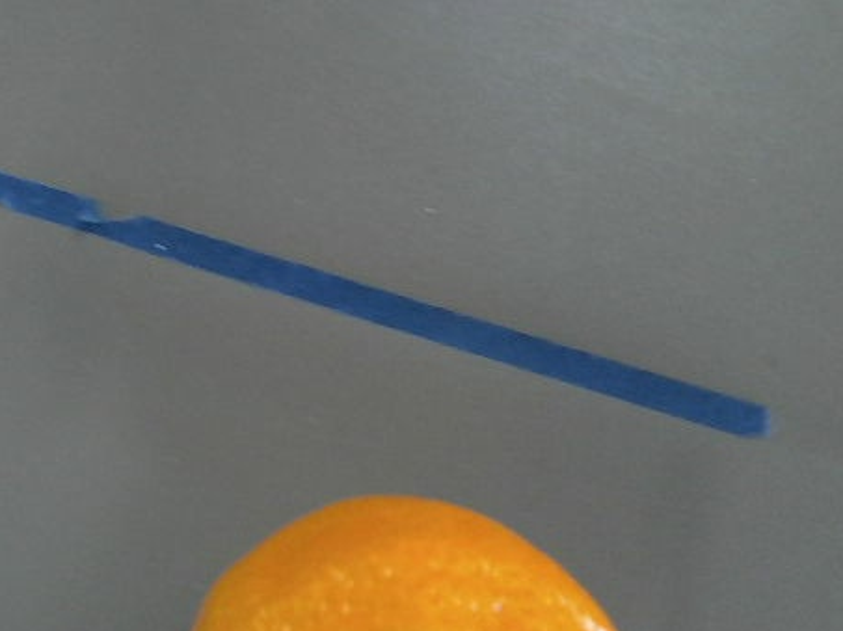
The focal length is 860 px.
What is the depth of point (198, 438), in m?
0.239
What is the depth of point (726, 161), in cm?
25.0
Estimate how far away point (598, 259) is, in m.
0.246
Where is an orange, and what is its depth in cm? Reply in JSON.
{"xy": [388, 596], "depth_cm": 14.0}
